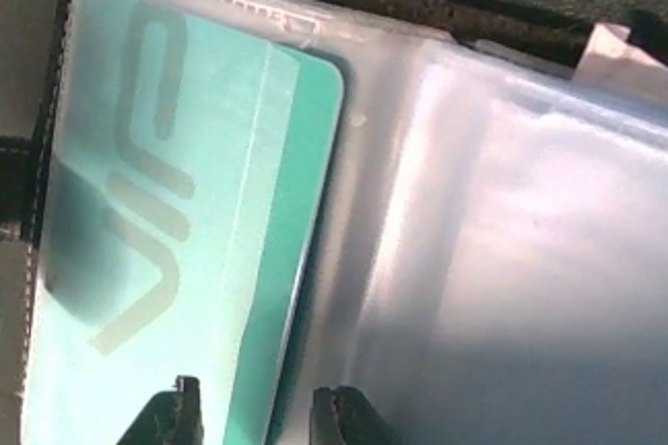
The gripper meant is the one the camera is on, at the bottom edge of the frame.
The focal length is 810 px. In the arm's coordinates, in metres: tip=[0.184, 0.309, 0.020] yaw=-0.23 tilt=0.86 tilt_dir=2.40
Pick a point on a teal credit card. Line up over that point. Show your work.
Teal credit card: pixel (192, 126)
Going straight down, the gripper lands at: (289, 417)
Offset right in the image ~ -0.016 m
Offset up in the image ~ 0.036 m
Image right, in the arm's axes = (cos(yaw), sin(yaw)) = (cos(-0.23), sin(-0.23)) = (0.974, -0.228)
Image up, in the arm's axes = (-sin(yaw), cos(yaw)) = (0.228, 0.974)
Move = offset right * image right + offset up * image up = -0.016 * (0.974, -0.228) + 0.036 * (0.228, 0.974) = (-0.007, 0.039) m
New position = tip + move = (0.184, 0.309) + (-0.007, 0.039) = (0.177, 0.348) m
Distance to move = sqrt((-0.007)**2 + 0.039**2) = 0.040 m
Lined up to begin with (within 0.02 m)? 0.040 >= 0.02, so no
